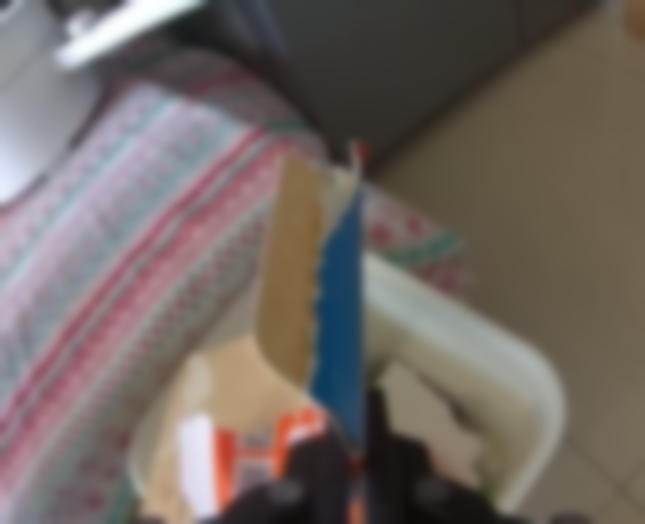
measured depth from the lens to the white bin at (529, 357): 222 millimeters.
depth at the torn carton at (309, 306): 102 millimeters.
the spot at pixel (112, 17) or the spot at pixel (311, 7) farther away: The spot at pixel (311, 7).
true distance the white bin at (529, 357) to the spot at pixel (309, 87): 393 millimeters.
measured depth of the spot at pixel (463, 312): 249 millimeters.
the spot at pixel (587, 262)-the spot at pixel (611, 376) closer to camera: The spot at pixel (611, 376).
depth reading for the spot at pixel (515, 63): 706 millimeters.
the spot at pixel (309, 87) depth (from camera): 492 millimeters.
